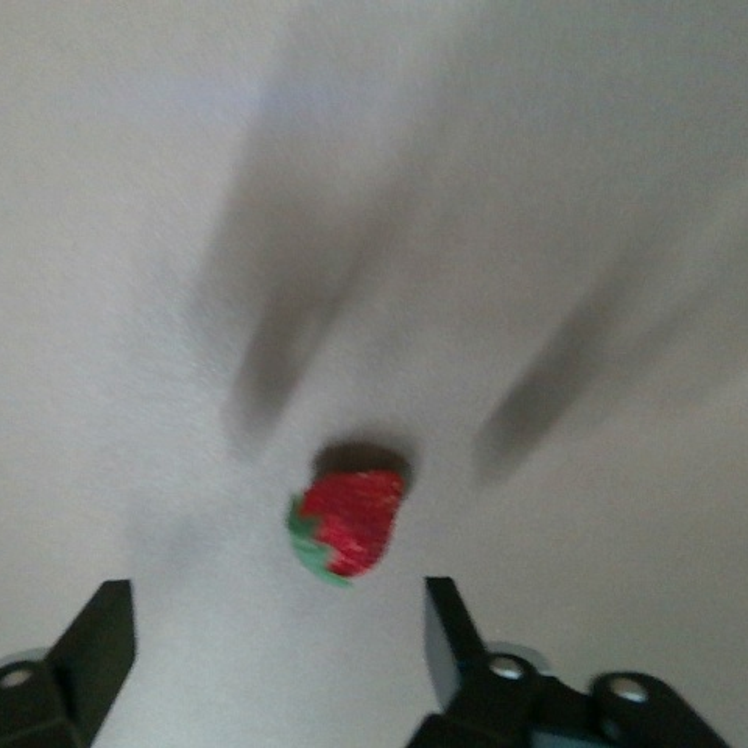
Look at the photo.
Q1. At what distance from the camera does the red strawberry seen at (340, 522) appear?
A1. 6.6in

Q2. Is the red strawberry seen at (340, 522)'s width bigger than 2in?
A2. No

